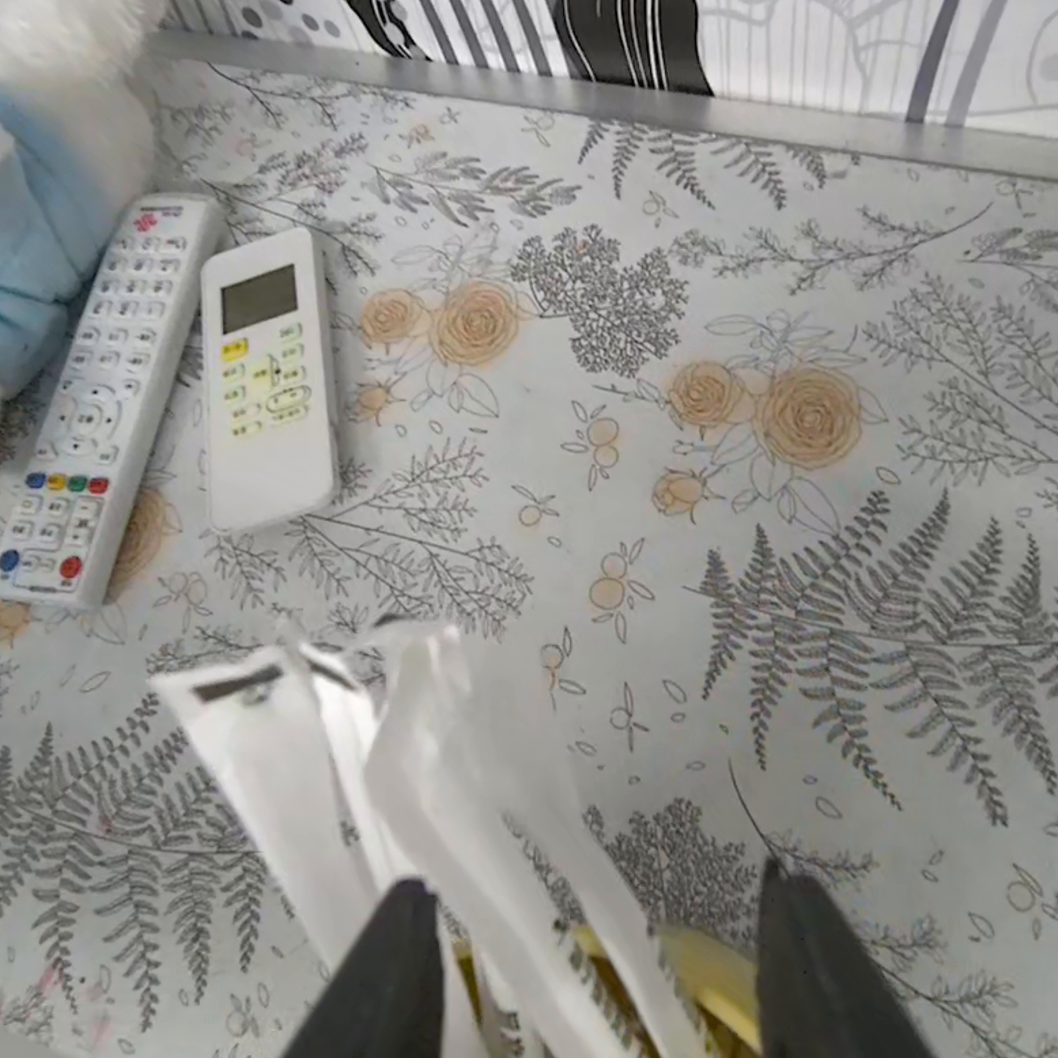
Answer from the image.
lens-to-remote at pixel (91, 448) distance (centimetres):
38
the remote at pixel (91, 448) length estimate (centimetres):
18
